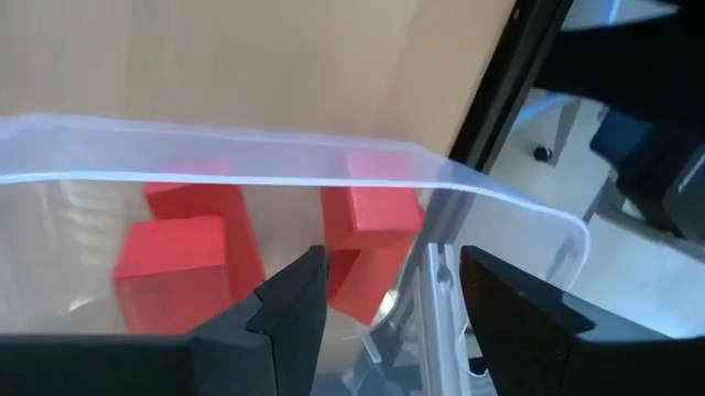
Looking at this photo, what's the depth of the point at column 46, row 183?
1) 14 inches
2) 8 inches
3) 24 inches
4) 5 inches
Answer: 4
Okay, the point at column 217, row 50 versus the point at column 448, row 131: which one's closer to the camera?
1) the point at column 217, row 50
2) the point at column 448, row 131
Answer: 1
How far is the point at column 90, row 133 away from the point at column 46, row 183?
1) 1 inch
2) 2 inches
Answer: 1
